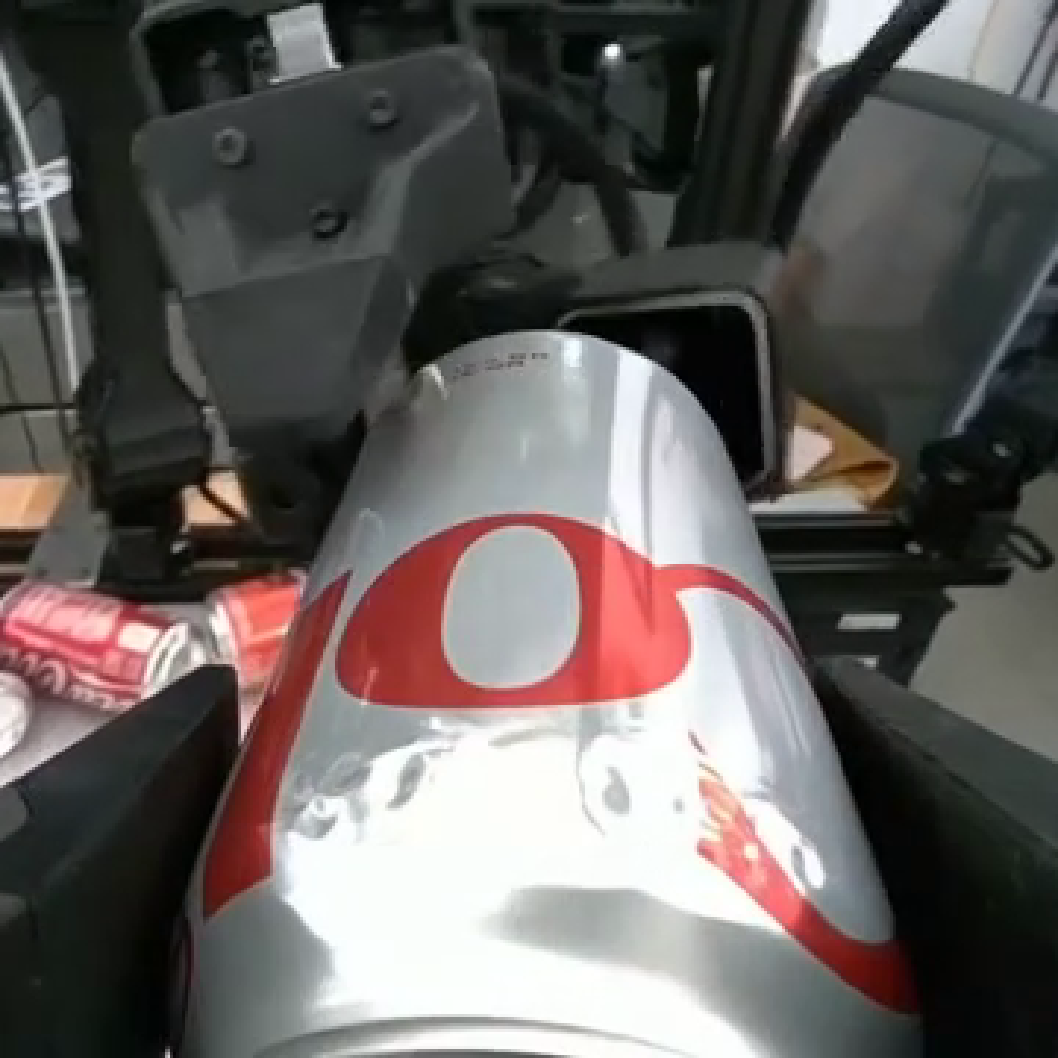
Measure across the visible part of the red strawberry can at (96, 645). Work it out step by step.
Real size ≈ 6.4 cm
Edge pixels: (80, 702), (111, 598)
Size in the image = √((111 − 80)² + (702 − 598)²) = 109 px
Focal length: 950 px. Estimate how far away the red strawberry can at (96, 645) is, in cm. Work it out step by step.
Distance = focal length × real size / size in the image = 950 × 6.4 / 109 = 55.8 cm
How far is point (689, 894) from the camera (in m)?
0.07
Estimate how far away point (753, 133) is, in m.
0.52
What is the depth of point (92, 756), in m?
0.08
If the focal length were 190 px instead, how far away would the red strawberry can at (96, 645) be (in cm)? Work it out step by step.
Distance = focal length × real size / size in the image = 190 × 6.4 / 109 = 11.2 cm
